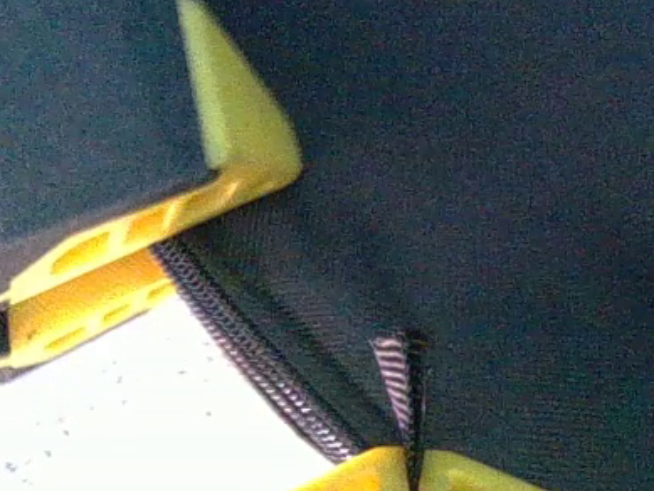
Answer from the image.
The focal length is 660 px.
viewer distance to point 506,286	13 centimeters
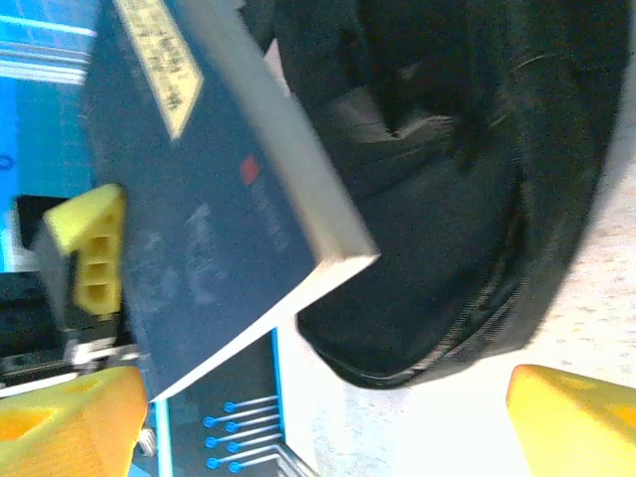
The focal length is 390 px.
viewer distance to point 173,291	16 centimeters
